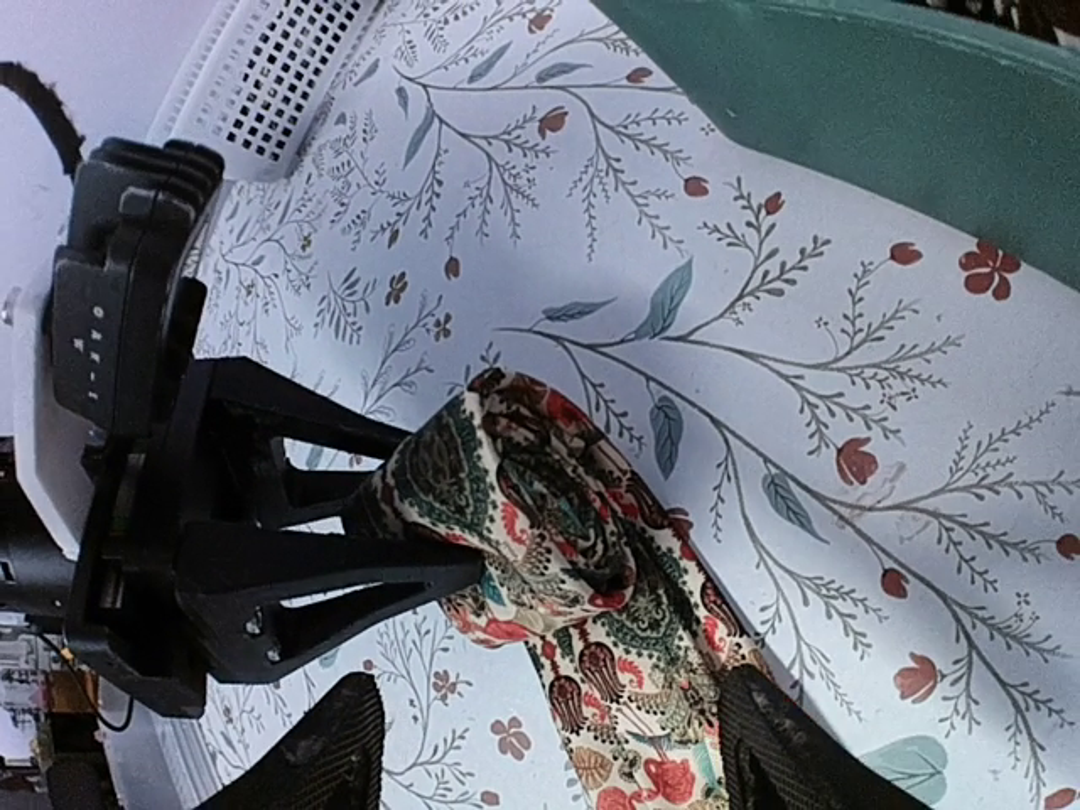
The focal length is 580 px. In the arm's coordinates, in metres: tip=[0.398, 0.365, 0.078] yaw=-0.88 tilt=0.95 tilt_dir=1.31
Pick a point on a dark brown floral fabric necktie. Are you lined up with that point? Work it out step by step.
Dark brown floral fabric necktie: at (594, 581)
Where the gripper would land, going straight down: (686, 651)
Error right in the image ≈ -0.014 m
Error up in the image ≈ 0.021 m
Image right, in the arm's axes = (cos(yaw), sin(yaw)) = (cos(-0.88), sin(-0.88)) = (0.637, -0.771)
Image up, in the arm's axes = (-sin(yaw), cos(yaw)) = (0.771, 0.637)
Move = error right · image right + error up · image up = -0.014 · (0.637, -0.771) + 0.021 · (0.771, 0.637) = (0.007, 0.024) m
Goal = tip + move = (0.398, 0.365) + (0.007, 0.024) = (0.405, 0.389) m
Distance to move = √(0.007² + 0.024²) = 0.025 m
Lined up (within 0.02 m)? 0.025 ≥ 0.02, so no
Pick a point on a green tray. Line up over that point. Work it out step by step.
Green tray: at (947, 113)
Where the gripper would land, going straight down: (686, 651)
Error right in the image ≈ 0.084 m
Error up in the image ≈ 0.089 m
Image right, in the arm's axes = (cos(yaw), sin(yaw)) = (cos(-0.88), sin(-0.88)) = (0.637, -0.771)
Image up, in the arm's axes = (-sin(yaw), cos(yaw)) = (0.771, 0.637)
Move = error right · image right + error up · image up = 0.084 · (0.637, -0.771) + 0.089 · (0.771, 0.637) = (0.122, -0.008) m
Goal = tip + move = (0.398, 0.365) + (0.122, -0.008) = (0.520, 0.357) m
Distance to move = √(0.122² + (-0.008)²) = 0.122 m
Lined up already (within 0.02 m)? 0.122 ≥ 0.02, so no
